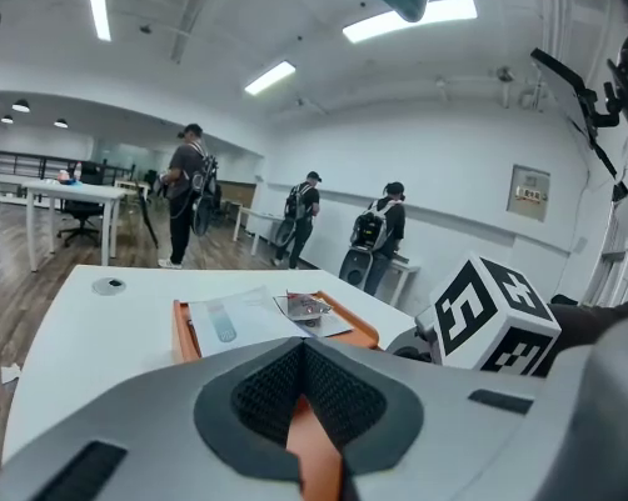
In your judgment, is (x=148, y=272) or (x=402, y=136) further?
(x=402, y=136)

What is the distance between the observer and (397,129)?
235.7 centimetres

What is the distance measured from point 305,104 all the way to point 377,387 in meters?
3.944

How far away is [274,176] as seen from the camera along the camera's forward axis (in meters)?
4.187

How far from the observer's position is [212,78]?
2694 millimetres

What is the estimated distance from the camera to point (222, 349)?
0.147 meters

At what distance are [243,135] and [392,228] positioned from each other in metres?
3.891

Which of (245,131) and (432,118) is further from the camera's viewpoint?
(245,131)

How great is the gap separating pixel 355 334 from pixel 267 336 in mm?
141

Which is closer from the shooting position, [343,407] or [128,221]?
[343,407]

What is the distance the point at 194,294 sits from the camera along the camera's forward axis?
0.340 meters

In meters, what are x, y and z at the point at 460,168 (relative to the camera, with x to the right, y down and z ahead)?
(1.785, -0.977, 1.865)

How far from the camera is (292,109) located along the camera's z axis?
3389 mm

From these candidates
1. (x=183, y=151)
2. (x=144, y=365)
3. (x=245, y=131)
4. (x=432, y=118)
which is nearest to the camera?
(x=144, y=365)

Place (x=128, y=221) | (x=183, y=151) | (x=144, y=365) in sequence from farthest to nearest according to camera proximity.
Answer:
(x=128, y=221)
(x=183, y=151)
(x=144, y=365)

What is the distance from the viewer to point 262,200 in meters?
4.523

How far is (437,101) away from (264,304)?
10.612 feet

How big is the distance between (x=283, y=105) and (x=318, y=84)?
1.179 meters

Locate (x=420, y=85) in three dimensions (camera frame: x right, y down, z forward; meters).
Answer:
(1.475, -2.194, 1.857)

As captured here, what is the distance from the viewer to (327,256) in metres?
3.256

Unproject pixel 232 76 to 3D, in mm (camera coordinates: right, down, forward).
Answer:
(-1550, -3407, 2669)

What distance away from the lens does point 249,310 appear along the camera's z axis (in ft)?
0.624

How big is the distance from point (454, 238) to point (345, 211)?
1.629 m
